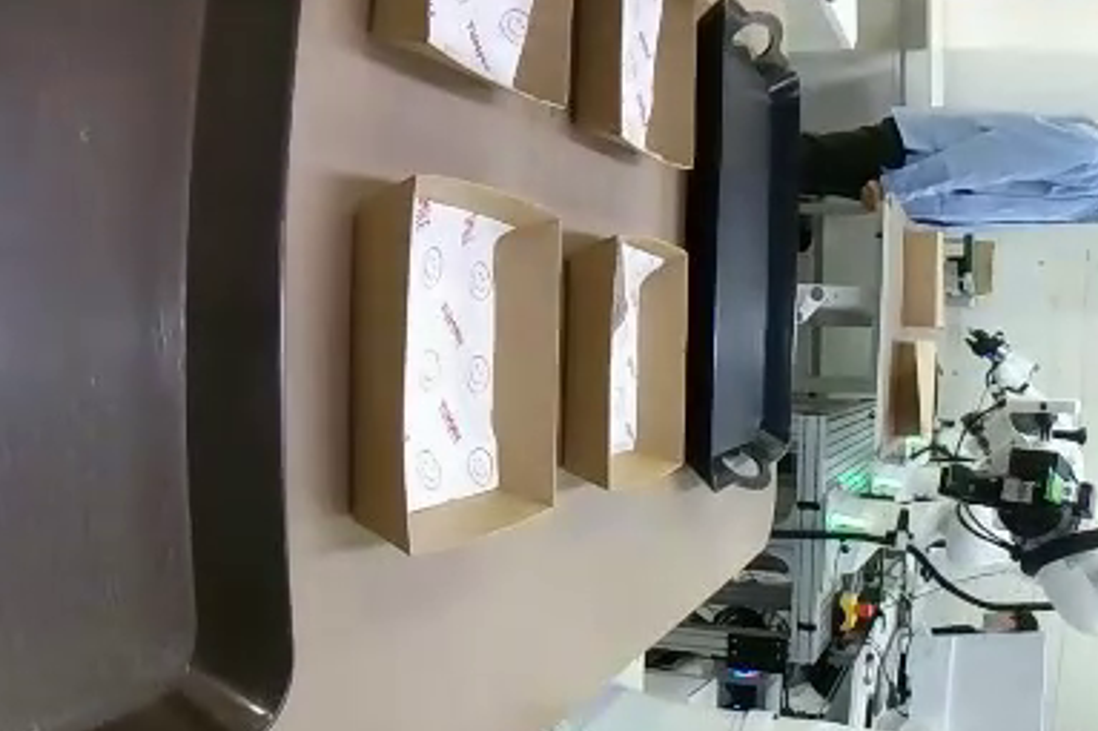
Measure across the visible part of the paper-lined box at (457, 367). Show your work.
True span ≈ 15.5 cm
Opposite edges: (457, 182), (457, 543)
Apparent span = 543 - 182 = 361 px
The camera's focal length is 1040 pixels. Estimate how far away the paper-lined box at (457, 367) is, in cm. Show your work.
Depth = focal length * true span / apparent span = 1040 * 15.5 / 361 = 44.7 cm
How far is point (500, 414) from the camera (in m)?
0.496
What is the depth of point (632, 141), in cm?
60.6
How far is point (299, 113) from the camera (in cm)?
34.3
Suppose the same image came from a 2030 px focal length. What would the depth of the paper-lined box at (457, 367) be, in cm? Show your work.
Depth = focal length * true span / apparent span = 2030 * 15.5 / 361 = 87.2 cm
